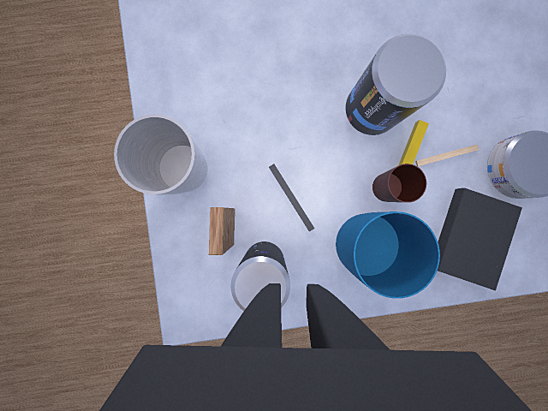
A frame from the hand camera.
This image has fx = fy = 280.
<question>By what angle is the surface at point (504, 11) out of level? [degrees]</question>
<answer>0</answer>
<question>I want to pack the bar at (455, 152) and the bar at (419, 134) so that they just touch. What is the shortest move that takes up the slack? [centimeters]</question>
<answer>0.6</answer>
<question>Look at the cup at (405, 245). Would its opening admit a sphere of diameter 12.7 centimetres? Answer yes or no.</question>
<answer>no</answer>
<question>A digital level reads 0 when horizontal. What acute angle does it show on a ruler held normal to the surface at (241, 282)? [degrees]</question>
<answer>90</answer>
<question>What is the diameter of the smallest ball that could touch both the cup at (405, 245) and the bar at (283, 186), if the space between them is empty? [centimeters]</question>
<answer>3.2</answer>
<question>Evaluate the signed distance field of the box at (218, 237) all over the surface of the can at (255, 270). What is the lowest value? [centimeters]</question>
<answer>2.0</answer>
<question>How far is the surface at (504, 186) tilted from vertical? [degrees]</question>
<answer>0</answer>
